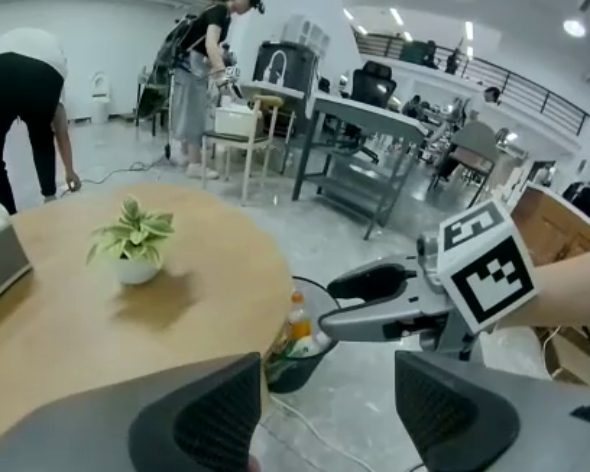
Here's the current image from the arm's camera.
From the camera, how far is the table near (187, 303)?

That's 22.3 cm.

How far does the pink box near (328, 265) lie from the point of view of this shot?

I'd need a view that shows the pink box, and this one doesn't.

